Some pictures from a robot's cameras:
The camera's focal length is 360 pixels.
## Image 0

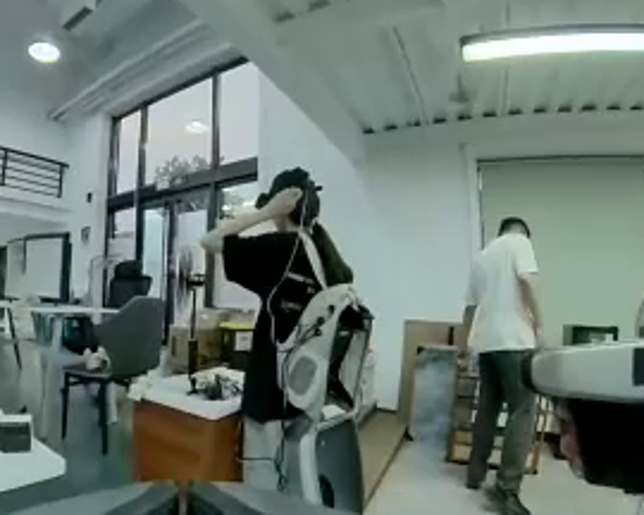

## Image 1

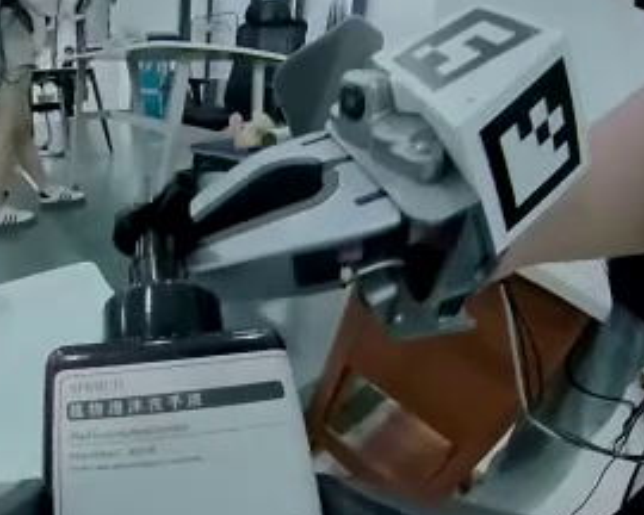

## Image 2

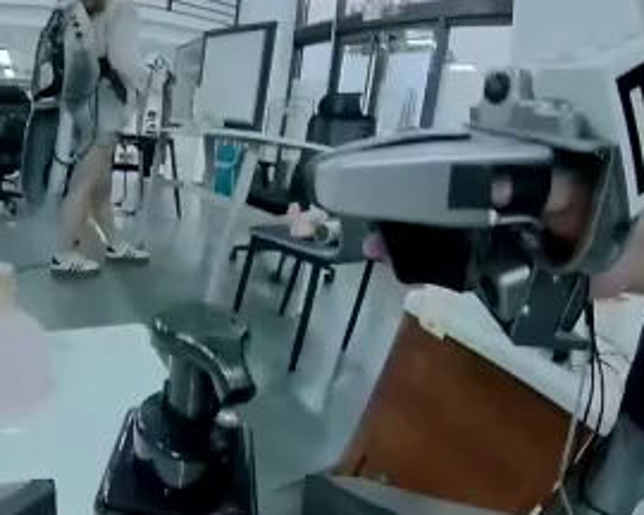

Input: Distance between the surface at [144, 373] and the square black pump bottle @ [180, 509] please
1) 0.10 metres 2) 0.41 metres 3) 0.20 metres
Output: 3
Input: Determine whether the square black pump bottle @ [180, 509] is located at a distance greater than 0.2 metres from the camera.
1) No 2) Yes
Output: 1
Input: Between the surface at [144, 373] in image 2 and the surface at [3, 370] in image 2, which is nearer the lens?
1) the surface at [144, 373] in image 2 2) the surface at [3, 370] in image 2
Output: 2
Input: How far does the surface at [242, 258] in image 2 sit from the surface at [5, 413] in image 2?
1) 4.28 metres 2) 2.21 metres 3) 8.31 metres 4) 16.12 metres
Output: 2
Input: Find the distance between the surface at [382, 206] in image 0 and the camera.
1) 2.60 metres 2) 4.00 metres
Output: 2
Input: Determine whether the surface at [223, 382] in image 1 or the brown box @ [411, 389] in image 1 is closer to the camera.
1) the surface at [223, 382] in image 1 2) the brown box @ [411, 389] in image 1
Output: 1
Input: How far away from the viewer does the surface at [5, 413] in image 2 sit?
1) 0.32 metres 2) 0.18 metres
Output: 2
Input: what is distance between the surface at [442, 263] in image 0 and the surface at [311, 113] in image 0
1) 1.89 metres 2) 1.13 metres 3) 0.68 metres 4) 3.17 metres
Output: 1
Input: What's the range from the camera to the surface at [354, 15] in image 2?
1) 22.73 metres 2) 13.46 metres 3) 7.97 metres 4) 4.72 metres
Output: 4
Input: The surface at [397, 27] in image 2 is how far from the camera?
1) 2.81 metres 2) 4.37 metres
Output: 2
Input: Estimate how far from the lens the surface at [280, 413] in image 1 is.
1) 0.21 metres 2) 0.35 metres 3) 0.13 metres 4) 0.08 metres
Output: 4
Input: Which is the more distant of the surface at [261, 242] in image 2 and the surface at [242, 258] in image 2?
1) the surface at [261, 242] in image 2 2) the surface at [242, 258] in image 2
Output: 2
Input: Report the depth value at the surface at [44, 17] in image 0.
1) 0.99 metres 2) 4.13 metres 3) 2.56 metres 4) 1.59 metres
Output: 2
